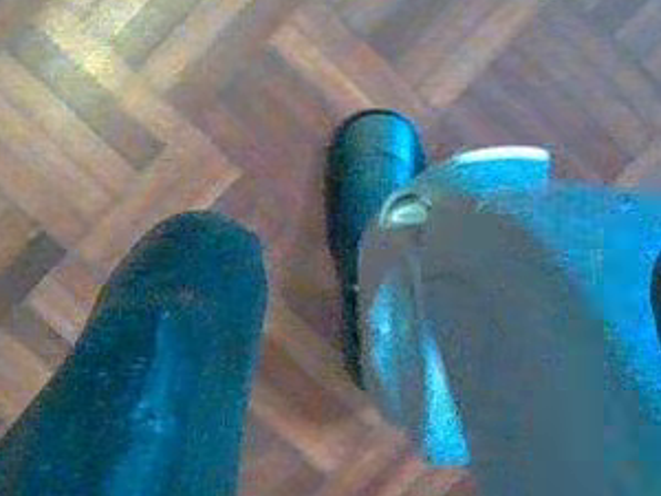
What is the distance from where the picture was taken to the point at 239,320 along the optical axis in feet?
0.27

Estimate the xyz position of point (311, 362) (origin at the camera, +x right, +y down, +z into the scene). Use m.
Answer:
(-0.014, 0.084, 0.664)

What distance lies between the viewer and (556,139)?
2.093ft

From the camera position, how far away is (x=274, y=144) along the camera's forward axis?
64.1cm

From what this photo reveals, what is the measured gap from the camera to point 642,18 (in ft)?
2.05

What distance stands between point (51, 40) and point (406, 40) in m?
0.25

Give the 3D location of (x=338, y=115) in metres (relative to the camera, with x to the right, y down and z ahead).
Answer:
(0.005, -0.095, 0.636)

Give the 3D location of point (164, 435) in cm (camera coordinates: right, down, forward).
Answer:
(-1.2, 1.3, 6.3)

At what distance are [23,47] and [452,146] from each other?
12.23 inches

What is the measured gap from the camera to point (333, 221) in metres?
0.64

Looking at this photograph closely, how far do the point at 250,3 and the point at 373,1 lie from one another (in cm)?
8.7

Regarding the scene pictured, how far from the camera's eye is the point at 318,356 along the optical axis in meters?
0.66

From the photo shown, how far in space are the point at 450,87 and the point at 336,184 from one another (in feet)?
0.35

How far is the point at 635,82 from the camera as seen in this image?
0.63m

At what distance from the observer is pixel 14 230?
25.63 inches

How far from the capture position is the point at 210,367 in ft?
0.23

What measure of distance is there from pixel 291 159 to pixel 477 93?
14.2 centimetres
